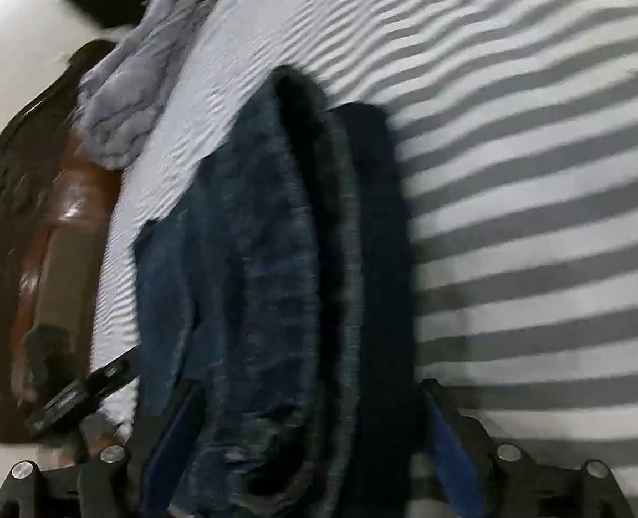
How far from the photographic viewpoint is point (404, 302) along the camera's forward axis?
115 mm

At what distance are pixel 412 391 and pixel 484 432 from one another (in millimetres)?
32

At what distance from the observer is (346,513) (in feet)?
0.292

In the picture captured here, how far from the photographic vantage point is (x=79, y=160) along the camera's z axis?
49.28 inches

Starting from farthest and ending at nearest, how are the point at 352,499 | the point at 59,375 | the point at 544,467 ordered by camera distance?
1. the point at 59,375
2. the point at 352,499
3. the point at 544,467

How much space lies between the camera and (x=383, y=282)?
115mm

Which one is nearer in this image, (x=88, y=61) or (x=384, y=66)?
(x=384, y=66)

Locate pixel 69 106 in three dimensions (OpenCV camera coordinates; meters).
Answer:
(-1.260, -0.843, 1.280)

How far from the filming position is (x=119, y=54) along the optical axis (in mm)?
882

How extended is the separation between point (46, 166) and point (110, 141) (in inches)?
18.54

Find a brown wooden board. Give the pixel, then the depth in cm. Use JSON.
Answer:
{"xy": [53, 250], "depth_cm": 110.3}

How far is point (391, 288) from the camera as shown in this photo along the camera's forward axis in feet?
0.378

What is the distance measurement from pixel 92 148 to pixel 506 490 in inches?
57.95

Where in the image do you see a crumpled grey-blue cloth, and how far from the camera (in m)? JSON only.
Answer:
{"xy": [131, 90], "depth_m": 0.866}

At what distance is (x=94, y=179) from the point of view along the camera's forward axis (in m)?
1.272

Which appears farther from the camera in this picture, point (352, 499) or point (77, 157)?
point (77, 157)

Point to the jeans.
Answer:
(286, 306)

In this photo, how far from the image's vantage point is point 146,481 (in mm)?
59

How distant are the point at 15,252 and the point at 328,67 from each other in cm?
151.9

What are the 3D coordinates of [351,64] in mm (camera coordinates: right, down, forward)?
(17, -100, 153)
